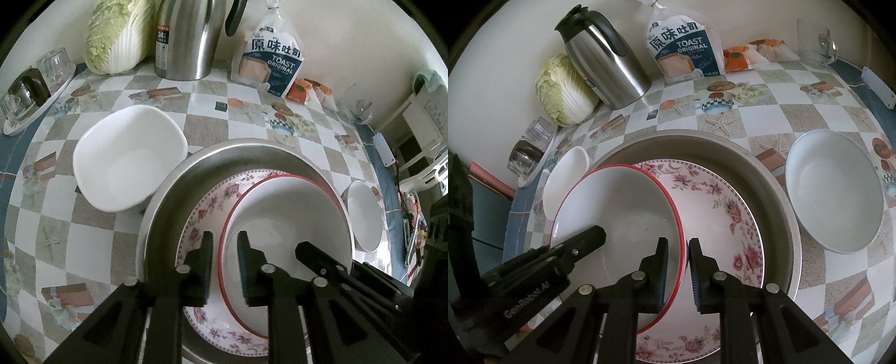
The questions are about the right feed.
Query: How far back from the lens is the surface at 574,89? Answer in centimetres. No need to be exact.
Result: It's roughly 30 cm from the lens.
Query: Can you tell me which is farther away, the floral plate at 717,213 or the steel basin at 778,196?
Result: The floral plate, by depth.
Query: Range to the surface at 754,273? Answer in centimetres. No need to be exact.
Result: About 10 cm.
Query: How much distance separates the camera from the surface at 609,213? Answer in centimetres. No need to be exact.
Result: The camera is 15 cm from the surface at 609,213.
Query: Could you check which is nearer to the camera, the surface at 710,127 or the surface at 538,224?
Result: That would be the surface at 710,127.
